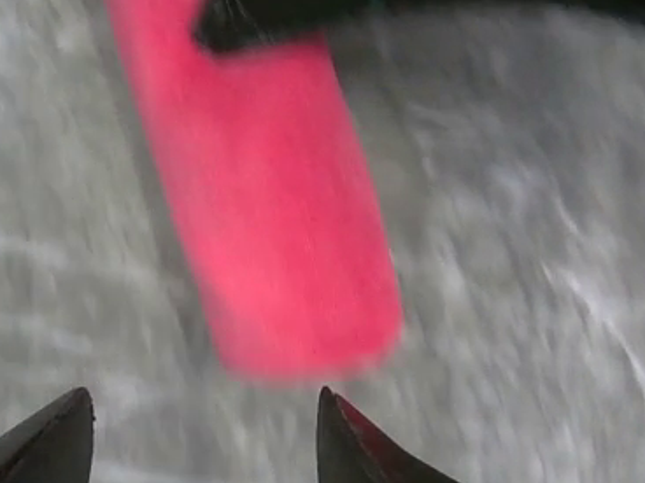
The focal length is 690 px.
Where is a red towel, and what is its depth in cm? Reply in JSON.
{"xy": [256, 151], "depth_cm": 18.7}
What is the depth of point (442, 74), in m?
0.245
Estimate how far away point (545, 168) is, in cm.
26.1
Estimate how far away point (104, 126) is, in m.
0.232
